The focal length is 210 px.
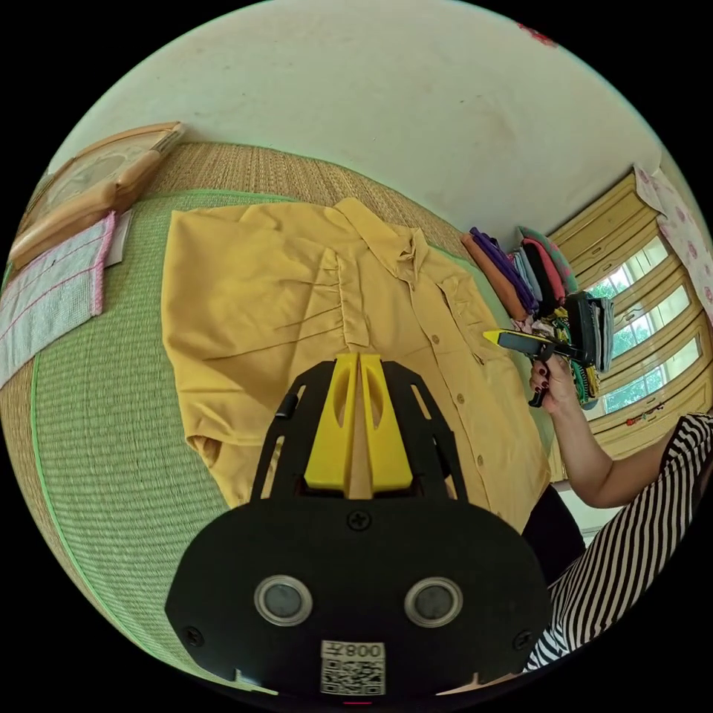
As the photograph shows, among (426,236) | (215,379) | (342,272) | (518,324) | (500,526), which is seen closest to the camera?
(500,526)

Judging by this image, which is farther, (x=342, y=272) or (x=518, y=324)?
(x=518, y=324)

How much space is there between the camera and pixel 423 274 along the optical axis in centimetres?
41.6

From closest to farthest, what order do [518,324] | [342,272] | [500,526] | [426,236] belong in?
[500,526], [342,272], [426,236], [518,324]

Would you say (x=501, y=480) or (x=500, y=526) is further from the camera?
(x=501, y=480)

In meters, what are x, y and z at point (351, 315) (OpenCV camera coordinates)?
(-0.009, -0.061, 0.268)

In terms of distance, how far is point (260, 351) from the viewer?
192 millimetres

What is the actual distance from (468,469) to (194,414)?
373 millimetres

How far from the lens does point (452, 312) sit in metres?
0.422

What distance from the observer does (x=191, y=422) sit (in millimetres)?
140

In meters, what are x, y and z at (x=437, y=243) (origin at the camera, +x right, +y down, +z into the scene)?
(0.263, -0.400, 0.605)

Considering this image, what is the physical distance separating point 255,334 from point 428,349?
10.26 inches

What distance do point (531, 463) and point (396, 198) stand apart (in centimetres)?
93.2

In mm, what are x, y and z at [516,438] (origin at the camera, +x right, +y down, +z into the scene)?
(372, 179, 389)

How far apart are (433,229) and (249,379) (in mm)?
790

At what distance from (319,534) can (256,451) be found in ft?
0.447

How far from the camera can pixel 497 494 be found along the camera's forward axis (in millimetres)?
292

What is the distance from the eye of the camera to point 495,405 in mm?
383

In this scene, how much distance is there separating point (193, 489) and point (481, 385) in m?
0.471

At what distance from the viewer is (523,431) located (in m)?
0.420

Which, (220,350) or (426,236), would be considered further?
(426,236)

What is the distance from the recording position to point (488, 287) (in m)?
0.739

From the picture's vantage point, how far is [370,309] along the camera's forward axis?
29.4 centimetres
